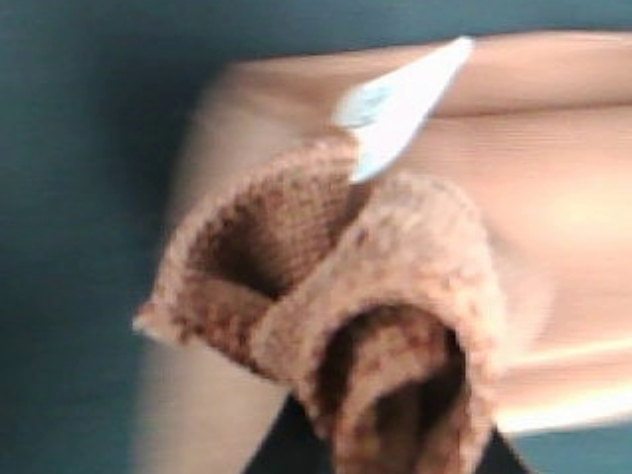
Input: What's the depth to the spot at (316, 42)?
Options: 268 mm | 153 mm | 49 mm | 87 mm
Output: 268 mm
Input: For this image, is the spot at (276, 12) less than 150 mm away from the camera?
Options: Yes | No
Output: No
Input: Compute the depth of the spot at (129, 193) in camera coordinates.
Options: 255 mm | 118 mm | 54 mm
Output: 255 mm
